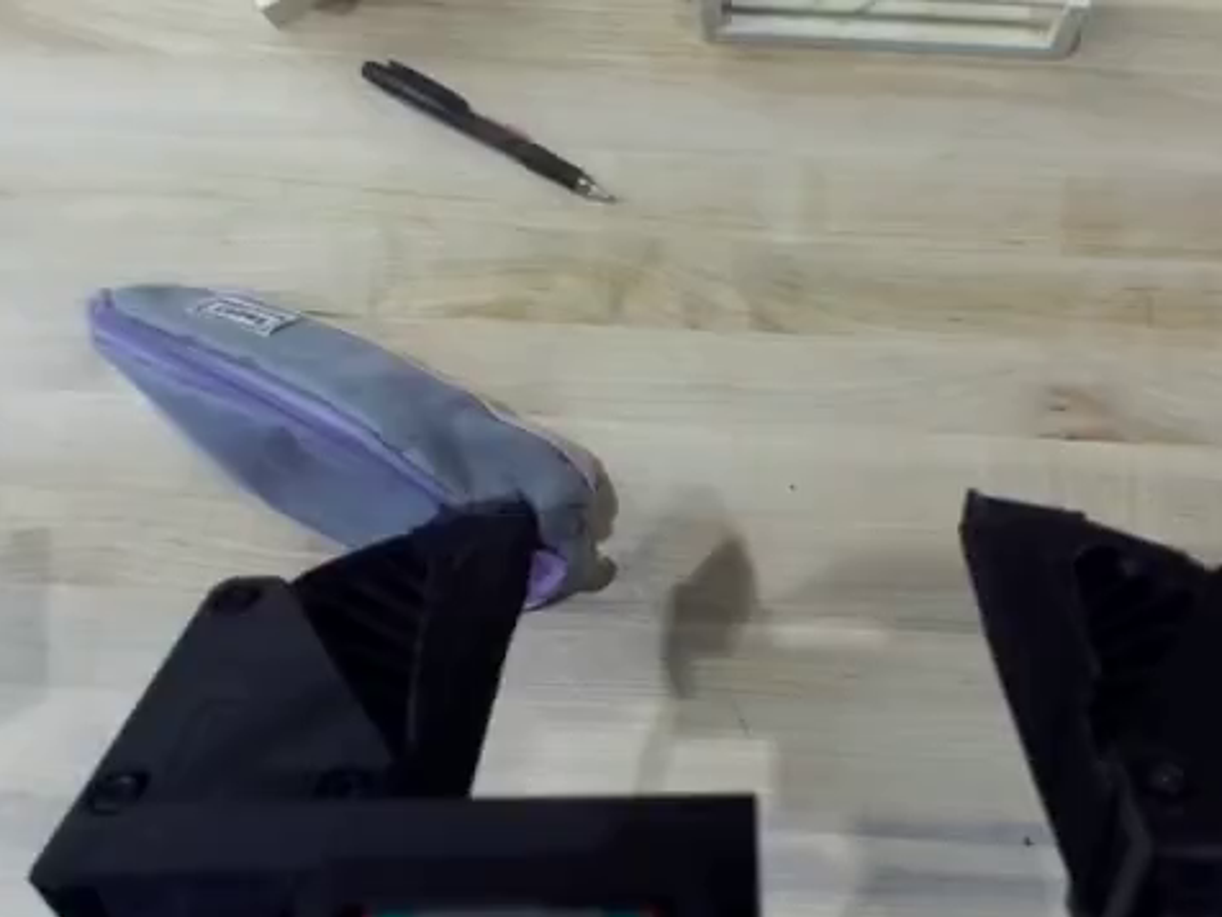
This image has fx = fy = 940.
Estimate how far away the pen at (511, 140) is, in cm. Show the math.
Actual size ≈ 14.3 cm
Endpoints: (367, 63), (615, 197)
Size in the image = √((615 − 367)² + (197 − 63)²) = 282 px
Depth = focal length × actual size / size in the image = 940 × 14.3 / 282 = 47.7 cm
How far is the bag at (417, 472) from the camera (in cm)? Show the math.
Actual size ≈ 23.0 cm
Endpoints: (91, 310), (610, 569)
Size in the image = √((610 − 91)² + (569 − 310)²) = 580 px
Depth = focal length × actual size / size in the image = 940 × 23.0 / 580 = 37.3 cm
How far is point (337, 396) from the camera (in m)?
0.346
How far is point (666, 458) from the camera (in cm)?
43.8
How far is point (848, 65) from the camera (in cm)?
47.4
